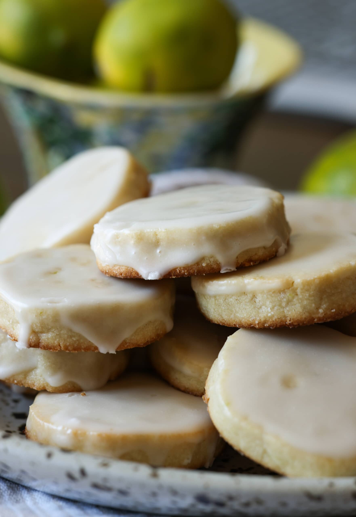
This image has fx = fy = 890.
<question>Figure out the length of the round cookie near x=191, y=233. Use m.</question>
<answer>0.051</answer>
